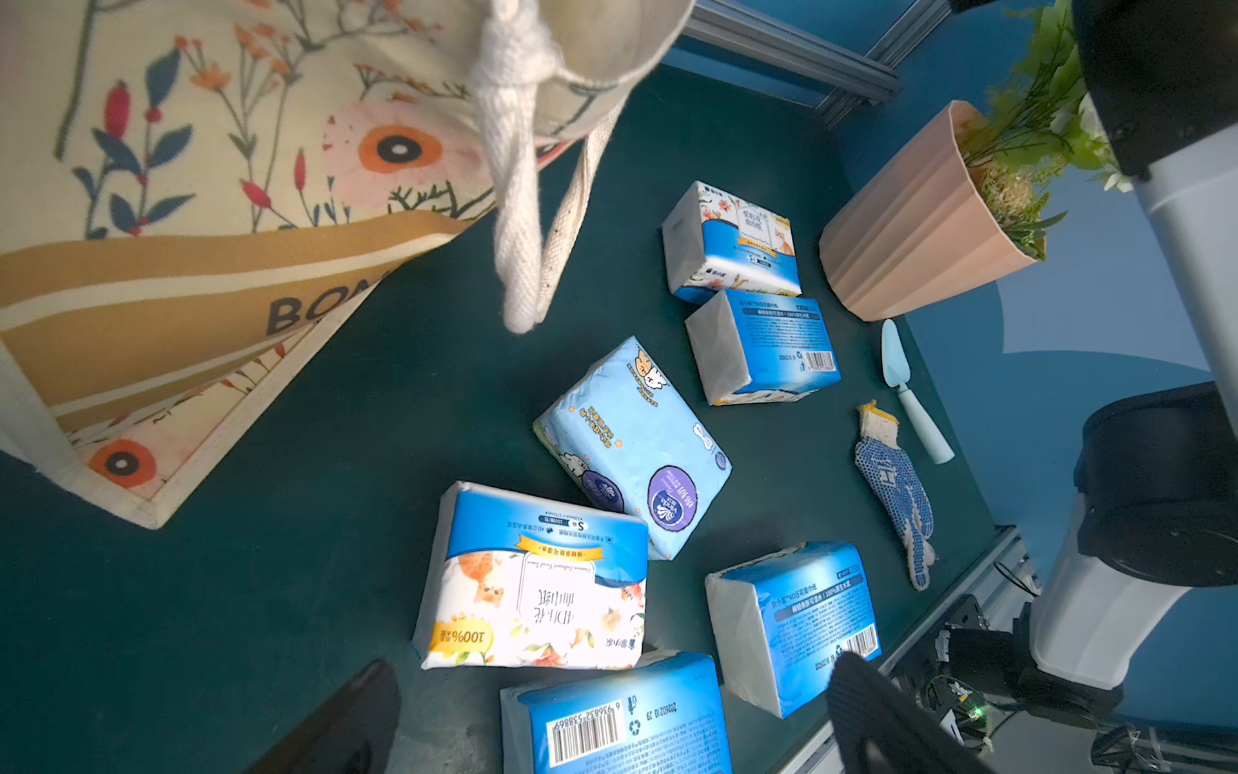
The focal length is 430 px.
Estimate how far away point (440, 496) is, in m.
0.293
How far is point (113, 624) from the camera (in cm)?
20.8
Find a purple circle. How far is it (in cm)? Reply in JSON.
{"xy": [672, 490], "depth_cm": 31.7}
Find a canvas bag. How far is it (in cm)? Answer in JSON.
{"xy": [242, 151], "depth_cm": 11.3}
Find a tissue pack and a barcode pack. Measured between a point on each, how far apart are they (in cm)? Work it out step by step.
Tissue pack: pixel (801, 589), depth ≈ 33.7 cm
Barcode pack: pixel (763, 350), depth ≈ 39.1 cm
Difference across the image ≈ 18.1 cm
Depth difference = 39.1 - 33.7 = 5.4 cm
Total distance = sqrt(difference across the image^2 + depth difference^2) = sqrt(18.1^2 + 5.4^2) = 18.9 cm
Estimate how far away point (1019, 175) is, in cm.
49.5
